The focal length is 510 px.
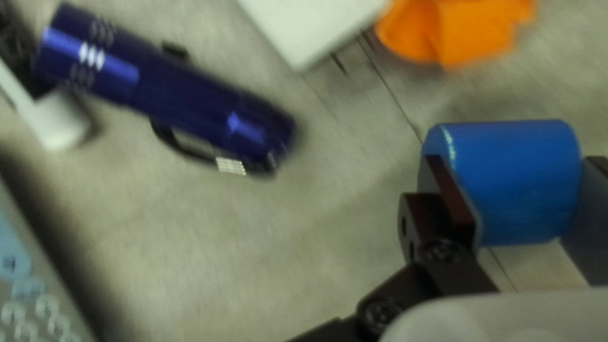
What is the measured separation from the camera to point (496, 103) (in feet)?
0.700

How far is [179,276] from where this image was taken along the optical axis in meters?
0.249

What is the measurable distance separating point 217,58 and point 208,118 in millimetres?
26

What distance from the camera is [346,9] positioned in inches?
6.11

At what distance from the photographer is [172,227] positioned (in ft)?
0.755

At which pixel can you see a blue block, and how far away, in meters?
(514,173), 0.144 meters

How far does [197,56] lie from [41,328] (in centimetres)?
14.1

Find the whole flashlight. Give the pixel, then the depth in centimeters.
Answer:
(164,93), 16.6 centimeters

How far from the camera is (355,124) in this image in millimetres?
210

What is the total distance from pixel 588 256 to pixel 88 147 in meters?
0.179

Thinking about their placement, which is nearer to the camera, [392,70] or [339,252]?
[392,70]

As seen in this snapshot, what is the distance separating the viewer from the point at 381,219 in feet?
0.804

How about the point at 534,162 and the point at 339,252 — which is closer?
the point at 534,162

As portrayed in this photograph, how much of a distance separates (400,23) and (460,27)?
21mm

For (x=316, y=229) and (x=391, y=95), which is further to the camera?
(x=316, y=229)

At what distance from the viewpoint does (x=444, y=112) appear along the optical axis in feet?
0.698

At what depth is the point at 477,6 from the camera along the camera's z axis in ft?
0.481

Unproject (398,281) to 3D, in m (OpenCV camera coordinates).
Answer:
(0.021, 0.025, 0.115)

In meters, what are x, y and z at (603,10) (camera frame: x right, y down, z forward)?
(0.115, -0.062, 0.194)
